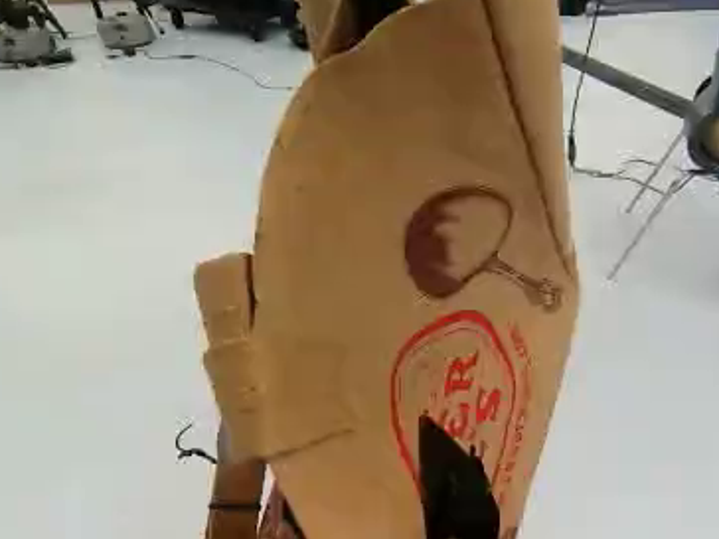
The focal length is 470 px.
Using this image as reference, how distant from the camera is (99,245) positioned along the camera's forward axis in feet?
6.288

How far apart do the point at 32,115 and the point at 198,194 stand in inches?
59.68

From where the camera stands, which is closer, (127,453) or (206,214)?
(127,453)

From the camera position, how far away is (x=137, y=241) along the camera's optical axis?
6.326 ft

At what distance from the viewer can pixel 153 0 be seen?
4.539m

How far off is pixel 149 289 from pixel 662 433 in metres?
1.628

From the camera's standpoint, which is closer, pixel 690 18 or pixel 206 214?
pixel 206 214

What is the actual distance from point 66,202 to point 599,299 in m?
2.165

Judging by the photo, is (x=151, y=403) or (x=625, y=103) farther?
(x=625, y=103)

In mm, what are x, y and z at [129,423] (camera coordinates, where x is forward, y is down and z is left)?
(1228, 398, 588)

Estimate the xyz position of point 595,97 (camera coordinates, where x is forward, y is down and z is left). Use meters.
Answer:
(3.037, -1.070, -1.487)

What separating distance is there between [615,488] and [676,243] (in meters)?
1.174

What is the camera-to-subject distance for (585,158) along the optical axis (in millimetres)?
2364

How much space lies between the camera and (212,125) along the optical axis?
2.828 meters

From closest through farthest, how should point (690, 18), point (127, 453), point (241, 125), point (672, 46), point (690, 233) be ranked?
point (127, 453), point (690, 233), point (241, 125), point (672, 46), point (690, 18)

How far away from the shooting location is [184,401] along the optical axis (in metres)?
1.275

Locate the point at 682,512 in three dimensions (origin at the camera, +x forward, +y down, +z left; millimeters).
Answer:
(899, 535, -720)

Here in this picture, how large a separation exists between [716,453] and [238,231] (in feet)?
5.722

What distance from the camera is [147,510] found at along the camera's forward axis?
1028mm

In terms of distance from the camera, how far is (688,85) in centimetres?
318.2

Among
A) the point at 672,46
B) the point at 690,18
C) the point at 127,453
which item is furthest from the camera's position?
the point at 690,18

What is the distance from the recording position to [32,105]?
3192 millimetres

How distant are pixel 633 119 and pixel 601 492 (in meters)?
2.497
